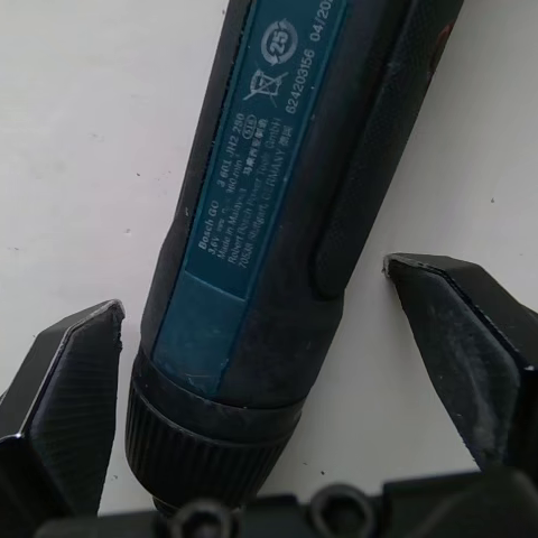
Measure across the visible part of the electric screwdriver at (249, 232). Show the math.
Actual size ~ 3.4 cm
Opposite edges: (177, 204), (352, 272)
Size in the image = sqrt((352 - 177)**2 + (272 - 204)**2) = 188 px
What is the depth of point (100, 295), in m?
0.12
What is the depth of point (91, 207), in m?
0.11
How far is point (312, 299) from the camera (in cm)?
7.9
